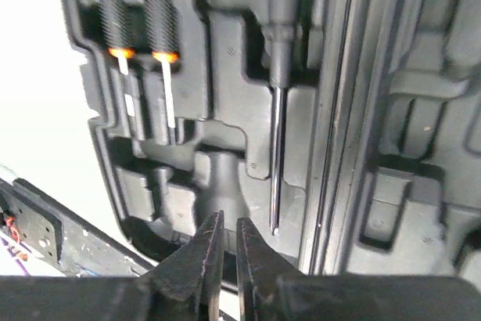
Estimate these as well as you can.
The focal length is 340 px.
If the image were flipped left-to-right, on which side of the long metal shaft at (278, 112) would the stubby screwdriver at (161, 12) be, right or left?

right

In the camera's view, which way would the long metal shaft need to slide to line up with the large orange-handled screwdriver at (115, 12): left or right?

left

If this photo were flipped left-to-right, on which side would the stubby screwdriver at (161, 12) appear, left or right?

right

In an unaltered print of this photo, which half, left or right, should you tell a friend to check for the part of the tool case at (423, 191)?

right

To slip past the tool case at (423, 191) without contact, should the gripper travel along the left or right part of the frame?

left

